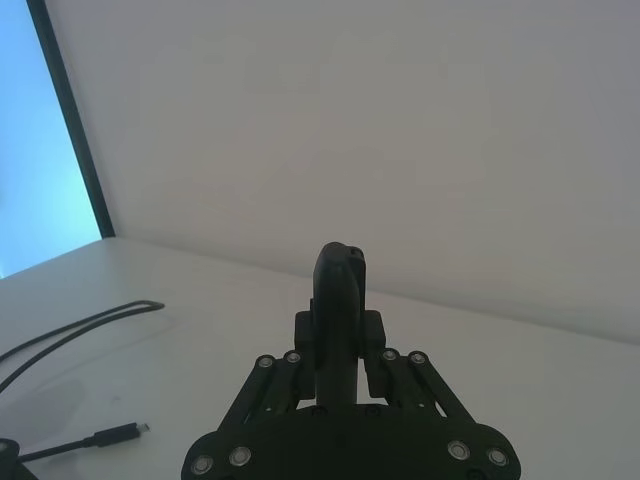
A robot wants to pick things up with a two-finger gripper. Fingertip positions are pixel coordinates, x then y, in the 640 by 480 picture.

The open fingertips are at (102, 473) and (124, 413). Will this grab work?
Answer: Yes

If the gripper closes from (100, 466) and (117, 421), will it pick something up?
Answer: Yes

